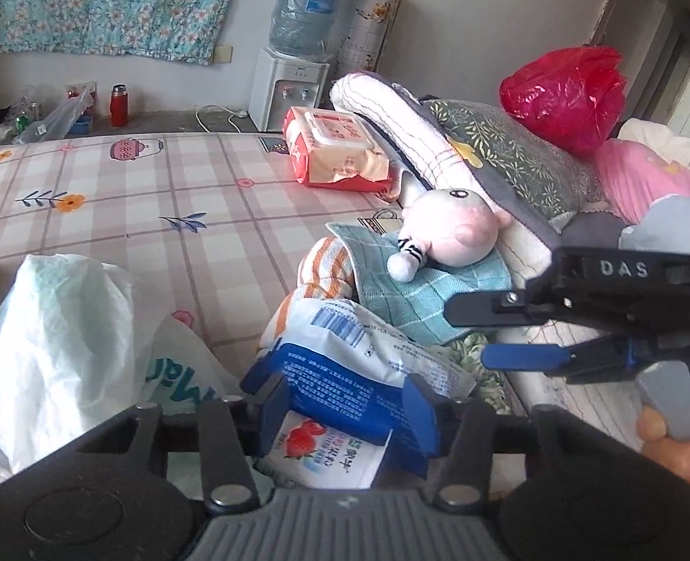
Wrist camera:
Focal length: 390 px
How far off is pixel (135, 195) from whoever took this picture? Tell me briefly. -> Estimated at 38.5 centimetres.
Estimate the true distance between pixel (27, 382) and pixel (96, 221). Answer in a sentence. -> My estimate is 28.1 centimetres.
How far is pixel (366, 252) away from pixel (446, 77)? Tell me briefly. -> About 199.4 centimetres, straight-line.
